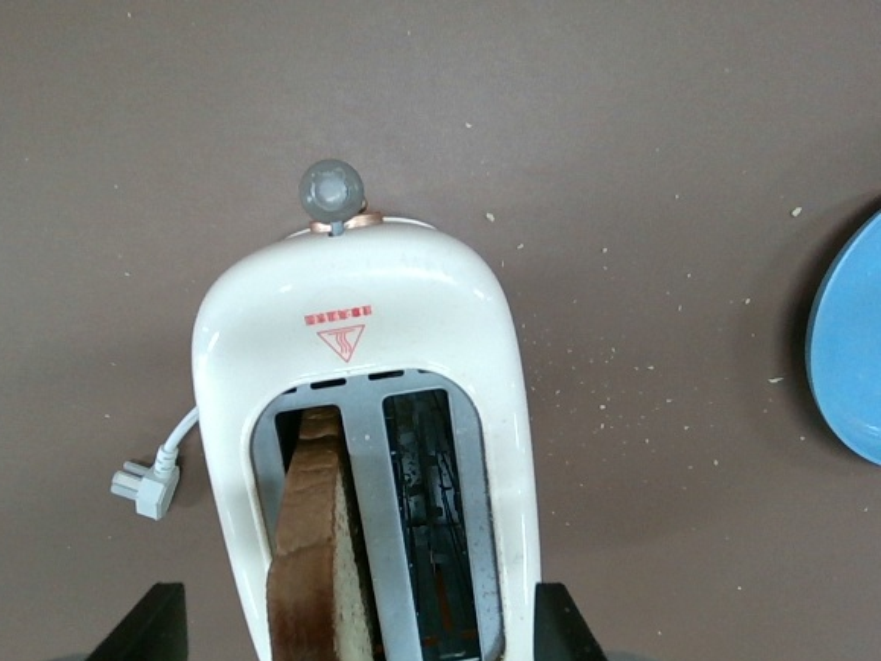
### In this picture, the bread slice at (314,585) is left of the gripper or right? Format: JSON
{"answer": "left"}

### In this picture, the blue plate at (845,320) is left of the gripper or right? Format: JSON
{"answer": "right"}

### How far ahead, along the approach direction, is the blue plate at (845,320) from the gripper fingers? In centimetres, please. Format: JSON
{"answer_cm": 22.6}

